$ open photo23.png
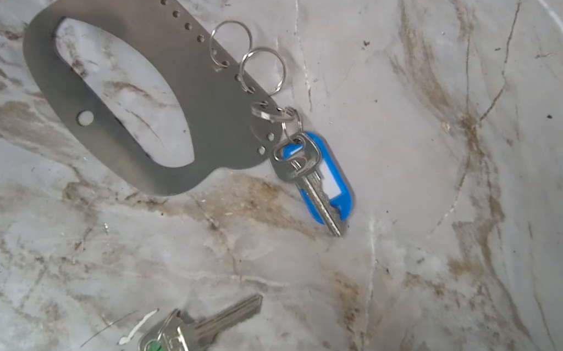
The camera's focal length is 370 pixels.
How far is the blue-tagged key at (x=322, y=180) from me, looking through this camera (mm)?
around 189 millimetres
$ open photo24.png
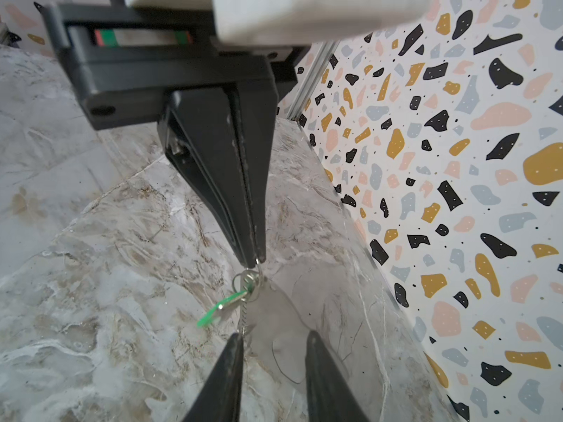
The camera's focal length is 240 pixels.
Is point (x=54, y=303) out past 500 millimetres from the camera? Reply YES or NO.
NO
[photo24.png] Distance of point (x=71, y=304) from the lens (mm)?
around 265 millimetres
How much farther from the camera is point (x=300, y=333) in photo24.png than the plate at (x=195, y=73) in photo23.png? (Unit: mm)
172 millimetres
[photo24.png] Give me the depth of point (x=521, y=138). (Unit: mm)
around 390 millimetres
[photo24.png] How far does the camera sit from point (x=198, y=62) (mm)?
around 85 millimetres
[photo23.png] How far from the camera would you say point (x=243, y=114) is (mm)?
around 198 millimetres
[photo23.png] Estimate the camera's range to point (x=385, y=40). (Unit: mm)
around 217 millimetres
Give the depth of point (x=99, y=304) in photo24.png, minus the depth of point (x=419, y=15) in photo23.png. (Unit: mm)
53 millimetres
